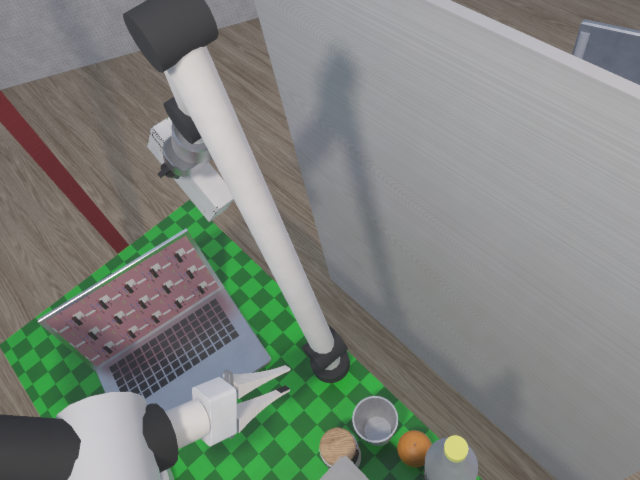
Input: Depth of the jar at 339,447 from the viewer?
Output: 0.92m
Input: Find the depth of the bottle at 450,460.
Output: 0.70m
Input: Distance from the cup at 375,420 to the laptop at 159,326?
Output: 0.50m
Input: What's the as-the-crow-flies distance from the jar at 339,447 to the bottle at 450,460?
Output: 0.26m
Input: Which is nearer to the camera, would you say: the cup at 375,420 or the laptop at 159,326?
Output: the cup
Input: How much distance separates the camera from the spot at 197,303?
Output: 1.20m
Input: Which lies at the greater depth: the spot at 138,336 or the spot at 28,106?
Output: the spot at 28,106
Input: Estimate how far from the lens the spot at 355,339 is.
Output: 2.09m
